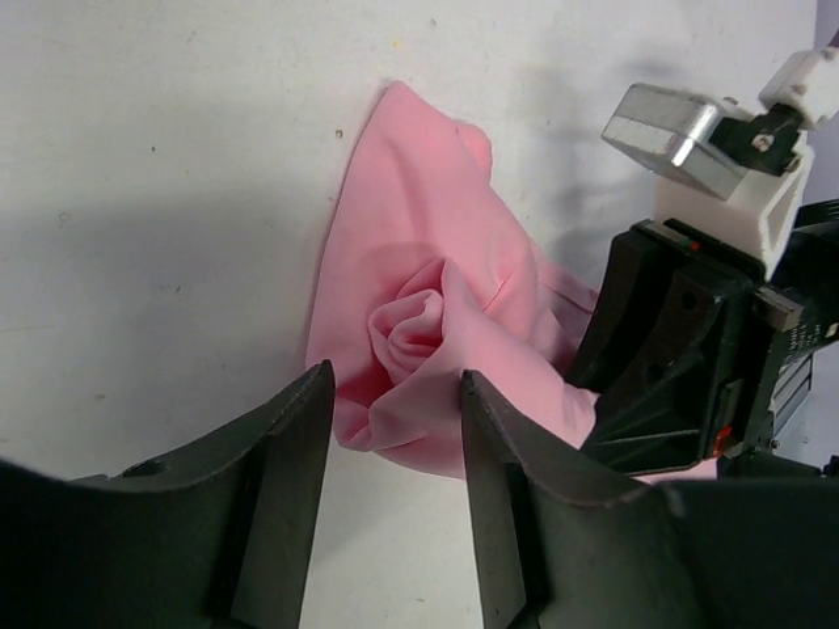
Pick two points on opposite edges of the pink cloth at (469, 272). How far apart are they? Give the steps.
Real size ≈ 13.2 cm
Edge pixels: (436, 472), (490, 147)
Size in pixels = √((490 - 436)² + (472 - 147)²) = 329 px
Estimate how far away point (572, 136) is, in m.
0.269
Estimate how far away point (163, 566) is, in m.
0.056
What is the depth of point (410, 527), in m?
0.225
